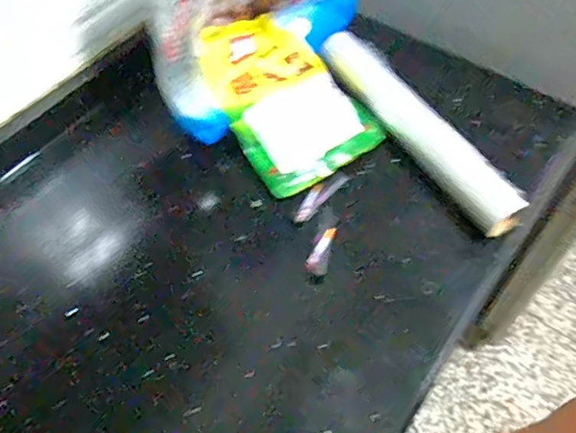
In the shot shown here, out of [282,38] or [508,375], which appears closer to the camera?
[282,38]

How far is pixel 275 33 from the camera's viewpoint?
24.11 inches

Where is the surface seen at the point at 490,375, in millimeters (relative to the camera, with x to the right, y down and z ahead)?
(467, 367, 1245)

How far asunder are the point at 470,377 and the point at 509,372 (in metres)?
0.098

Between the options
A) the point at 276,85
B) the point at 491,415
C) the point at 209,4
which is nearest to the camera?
the point at 209,4

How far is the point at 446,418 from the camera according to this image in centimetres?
118.3

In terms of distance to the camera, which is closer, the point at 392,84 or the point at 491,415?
the point at 392,84

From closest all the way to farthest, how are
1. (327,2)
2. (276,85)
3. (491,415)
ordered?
(276,85)
(327,2)
(491,415)

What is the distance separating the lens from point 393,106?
59.0 centimetres

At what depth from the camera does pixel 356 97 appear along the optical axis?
2.014 feet

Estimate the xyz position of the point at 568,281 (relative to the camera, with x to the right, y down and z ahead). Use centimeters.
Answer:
(71.9, 16.7, 138.1)

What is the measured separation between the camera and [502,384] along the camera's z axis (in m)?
1.234

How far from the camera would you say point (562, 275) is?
1.391 m

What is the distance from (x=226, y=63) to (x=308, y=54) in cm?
10.1

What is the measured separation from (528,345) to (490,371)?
0.125 metres

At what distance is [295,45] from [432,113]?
17.9 centimetres

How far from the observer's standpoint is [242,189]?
571 mm

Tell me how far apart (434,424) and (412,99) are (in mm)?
851

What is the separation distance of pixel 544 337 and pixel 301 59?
102.6 cm

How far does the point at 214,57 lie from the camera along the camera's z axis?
571 millimetres

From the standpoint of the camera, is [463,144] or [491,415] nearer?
[463,144]

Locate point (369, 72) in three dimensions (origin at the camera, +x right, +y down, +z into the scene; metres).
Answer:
(0.094, -0.166, 0.612)

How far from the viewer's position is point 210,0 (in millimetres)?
535
